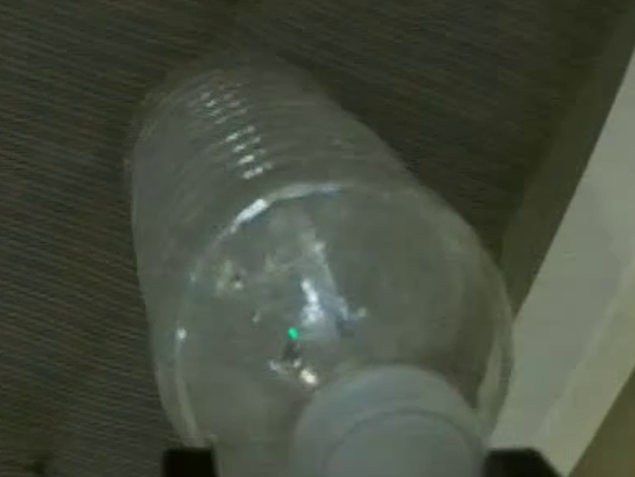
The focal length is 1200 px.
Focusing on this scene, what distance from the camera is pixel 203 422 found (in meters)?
0.202

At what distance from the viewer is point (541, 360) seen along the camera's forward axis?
34.2cm

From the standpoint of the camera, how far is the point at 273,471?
193mm

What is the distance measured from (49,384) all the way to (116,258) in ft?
0.155

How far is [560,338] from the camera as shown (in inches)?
13.29

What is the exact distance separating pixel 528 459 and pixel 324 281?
0.049 meters

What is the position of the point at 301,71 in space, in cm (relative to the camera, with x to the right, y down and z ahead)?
(-0.6, -4.6, 34.3)

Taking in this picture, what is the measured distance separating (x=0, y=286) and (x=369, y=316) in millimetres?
188

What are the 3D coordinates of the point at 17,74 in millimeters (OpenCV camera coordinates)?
(-83, -45, 329)

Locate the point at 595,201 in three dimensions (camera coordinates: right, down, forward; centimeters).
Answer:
(7.3, -0.9, 33.8)

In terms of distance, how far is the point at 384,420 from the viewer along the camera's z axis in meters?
0.174

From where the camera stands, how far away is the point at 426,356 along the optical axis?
196 millimetres

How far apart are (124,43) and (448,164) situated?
0.106m

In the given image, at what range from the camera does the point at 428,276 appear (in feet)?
0.665

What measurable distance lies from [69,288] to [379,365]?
196 millimetres

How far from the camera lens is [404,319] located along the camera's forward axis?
0.196m

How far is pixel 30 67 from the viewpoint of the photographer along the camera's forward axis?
0.330 m
